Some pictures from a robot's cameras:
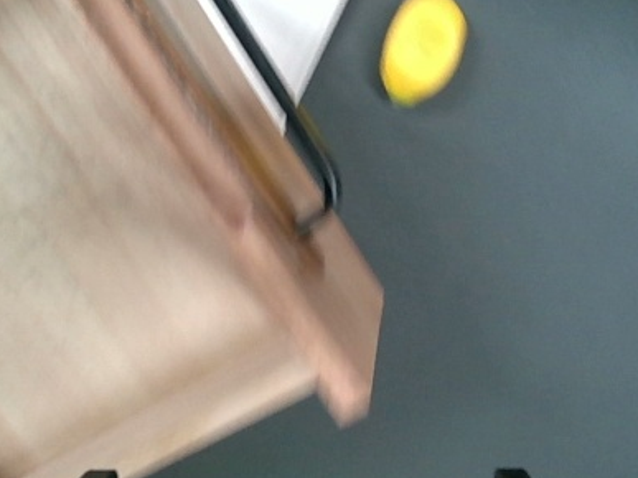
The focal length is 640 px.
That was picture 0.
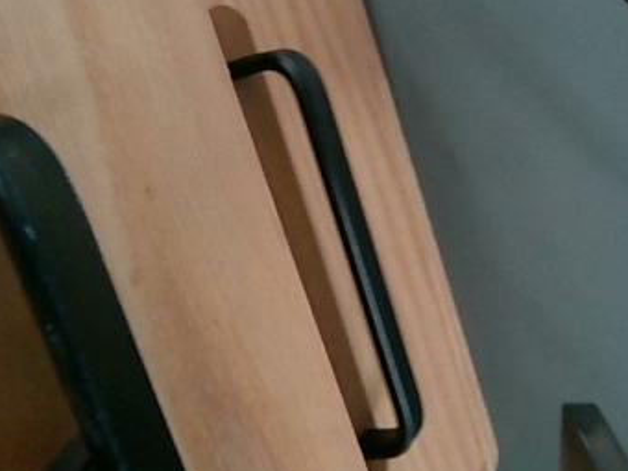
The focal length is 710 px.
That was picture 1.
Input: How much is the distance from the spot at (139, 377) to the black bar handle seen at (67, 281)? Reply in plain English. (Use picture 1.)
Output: Close to 22 millimeters.
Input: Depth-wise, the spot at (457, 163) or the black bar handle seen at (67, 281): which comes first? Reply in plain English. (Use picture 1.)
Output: That's the black bar handle seen at (67, 281).
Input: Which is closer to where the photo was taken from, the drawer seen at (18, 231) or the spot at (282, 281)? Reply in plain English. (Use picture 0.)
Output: Should be the spot at (282, 281).
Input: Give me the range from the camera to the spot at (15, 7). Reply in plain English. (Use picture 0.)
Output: The spot at (15, 7) sits about 345 millimeters away.
